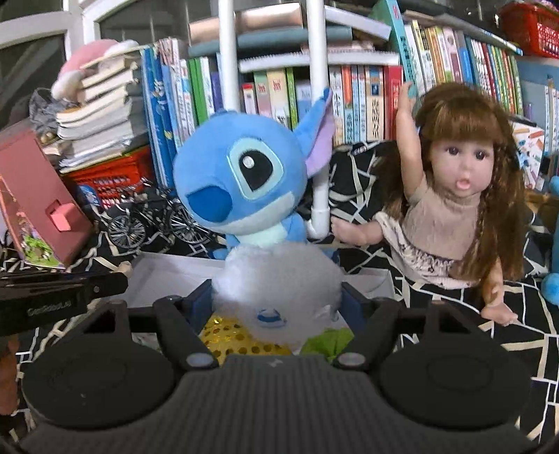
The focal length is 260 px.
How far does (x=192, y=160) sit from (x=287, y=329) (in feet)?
0.552

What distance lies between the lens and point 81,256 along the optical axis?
35.5cm

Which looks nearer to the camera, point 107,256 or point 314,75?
point 314,75

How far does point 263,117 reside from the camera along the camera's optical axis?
0.229m

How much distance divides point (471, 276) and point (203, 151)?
0.985 ft

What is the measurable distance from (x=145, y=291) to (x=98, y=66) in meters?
0.376

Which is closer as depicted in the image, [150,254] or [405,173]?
[405,173]

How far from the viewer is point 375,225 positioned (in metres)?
0.294

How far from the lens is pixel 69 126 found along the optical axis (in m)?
0.316

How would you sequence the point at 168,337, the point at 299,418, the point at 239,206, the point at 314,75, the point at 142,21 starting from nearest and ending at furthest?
the point at 299,418 → the point at 168,337 → the point at 239,206 → the point at 314,75 → the point at 142,21

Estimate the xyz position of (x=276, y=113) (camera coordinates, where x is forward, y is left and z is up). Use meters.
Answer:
(0.321, 0.000, 0.143)

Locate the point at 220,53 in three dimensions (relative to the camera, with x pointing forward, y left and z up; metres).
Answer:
(0.266, 0.068, 0.207)

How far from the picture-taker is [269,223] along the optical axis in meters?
0.252

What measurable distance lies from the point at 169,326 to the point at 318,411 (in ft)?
0.166

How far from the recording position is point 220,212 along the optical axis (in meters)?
0.227

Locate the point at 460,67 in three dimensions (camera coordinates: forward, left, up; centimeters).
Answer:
(24.8, -25.9, 21.8)

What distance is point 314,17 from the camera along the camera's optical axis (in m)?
0.219

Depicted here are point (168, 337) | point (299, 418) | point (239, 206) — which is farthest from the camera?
point (239, 206)

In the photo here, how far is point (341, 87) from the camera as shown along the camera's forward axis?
0.945 ft

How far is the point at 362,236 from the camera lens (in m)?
0.285

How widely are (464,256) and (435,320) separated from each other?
0.215 meters

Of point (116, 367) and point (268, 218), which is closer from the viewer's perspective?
point (116, 367)

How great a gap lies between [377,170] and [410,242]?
0.094m
